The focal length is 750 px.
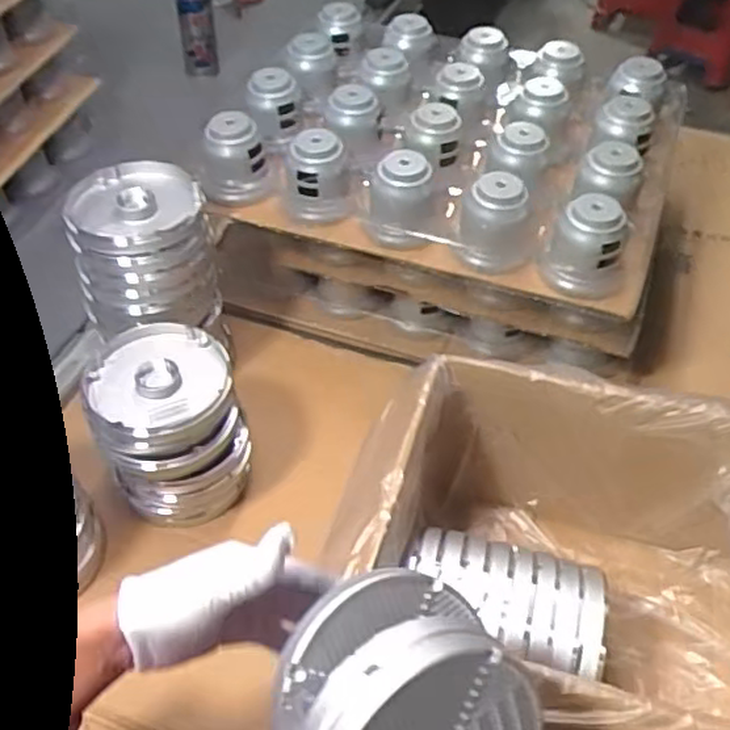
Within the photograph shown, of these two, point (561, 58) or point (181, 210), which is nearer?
point (181, 210)

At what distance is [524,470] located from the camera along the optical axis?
0.75 m

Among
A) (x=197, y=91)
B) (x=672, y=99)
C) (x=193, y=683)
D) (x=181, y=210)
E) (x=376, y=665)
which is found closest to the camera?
(x=376, y=665)

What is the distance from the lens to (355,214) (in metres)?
0.84

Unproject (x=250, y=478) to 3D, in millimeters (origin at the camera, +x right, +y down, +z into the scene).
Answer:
(-137, 135, 897)

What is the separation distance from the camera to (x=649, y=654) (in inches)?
28.13

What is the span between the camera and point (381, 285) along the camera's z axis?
3.093 ft

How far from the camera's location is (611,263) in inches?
30.43

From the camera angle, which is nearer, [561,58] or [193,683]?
[193,683]

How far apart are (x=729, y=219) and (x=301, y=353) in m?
0.75

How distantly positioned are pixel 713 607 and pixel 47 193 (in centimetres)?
105.5

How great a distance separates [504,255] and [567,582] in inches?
13.96

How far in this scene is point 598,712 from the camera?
0.49 metres

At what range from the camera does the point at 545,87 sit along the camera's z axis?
0.93m

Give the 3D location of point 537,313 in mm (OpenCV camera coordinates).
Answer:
(205, -62, 894)

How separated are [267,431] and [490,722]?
56.9 centimetres

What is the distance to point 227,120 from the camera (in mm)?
863

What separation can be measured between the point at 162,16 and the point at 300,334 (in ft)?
2.31

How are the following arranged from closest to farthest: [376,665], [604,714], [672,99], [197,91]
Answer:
1. [376,665]
2. [604,714]
3. [672,99]
4. [197,91]

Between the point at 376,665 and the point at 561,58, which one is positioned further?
the point at 561,58

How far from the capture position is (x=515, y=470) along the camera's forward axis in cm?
75.5

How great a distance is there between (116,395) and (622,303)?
0.53 metres

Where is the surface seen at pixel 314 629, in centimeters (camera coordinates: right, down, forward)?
(-2.8, 14.5, 41.2)
